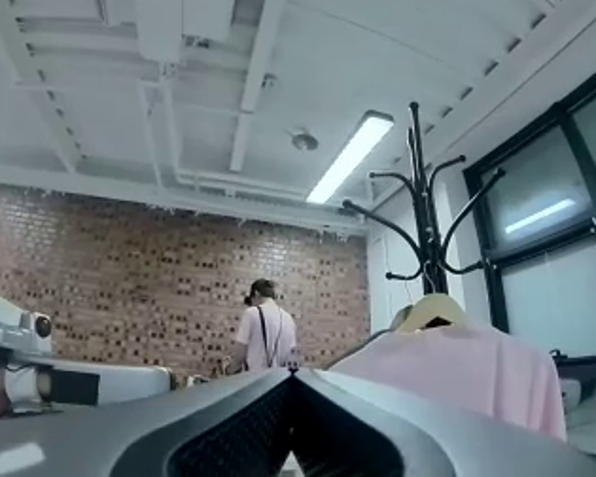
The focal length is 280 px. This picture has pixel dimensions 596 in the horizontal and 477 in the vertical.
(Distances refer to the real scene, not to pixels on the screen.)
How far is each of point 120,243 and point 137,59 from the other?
5.495 ft

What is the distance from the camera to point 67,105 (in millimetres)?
1971

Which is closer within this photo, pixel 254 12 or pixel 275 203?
pixel 254 12

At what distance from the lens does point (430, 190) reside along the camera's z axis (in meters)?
0.66

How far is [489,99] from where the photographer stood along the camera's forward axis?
5.481 feet

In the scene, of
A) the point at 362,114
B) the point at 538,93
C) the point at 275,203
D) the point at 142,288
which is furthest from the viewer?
the point at 275,203

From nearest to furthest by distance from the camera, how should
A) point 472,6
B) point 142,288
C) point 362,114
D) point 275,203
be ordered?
1. point 472,6
2. point 362,114
3. point 142,288
4. point 275,203

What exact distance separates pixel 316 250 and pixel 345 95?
170.0 cm

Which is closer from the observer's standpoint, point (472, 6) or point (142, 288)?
point (472, 6)

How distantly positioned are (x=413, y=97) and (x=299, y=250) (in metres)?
1.88

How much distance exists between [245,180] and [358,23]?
5.332 ft

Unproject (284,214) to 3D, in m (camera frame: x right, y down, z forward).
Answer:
(-0.144, -0.257, 3.070)

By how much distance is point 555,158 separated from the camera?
156.8 cm

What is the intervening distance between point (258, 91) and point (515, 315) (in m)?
2.36

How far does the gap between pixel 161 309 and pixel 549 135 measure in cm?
350.7

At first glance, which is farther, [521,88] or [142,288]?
[142,288]

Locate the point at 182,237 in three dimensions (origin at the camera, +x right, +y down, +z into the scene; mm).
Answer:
(-1157, -10, 2751)

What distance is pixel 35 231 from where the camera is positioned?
2.28 meters

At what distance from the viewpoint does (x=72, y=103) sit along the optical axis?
1.96 metres

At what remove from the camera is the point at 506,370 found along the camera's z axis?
0.40m

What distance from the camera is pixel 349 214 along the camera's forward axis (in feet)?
11.06

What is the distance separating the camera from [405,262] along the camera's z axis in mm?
2612

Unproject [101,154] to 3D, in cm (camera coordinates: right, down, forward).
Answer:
(-207.9, -88.8, 261.5)
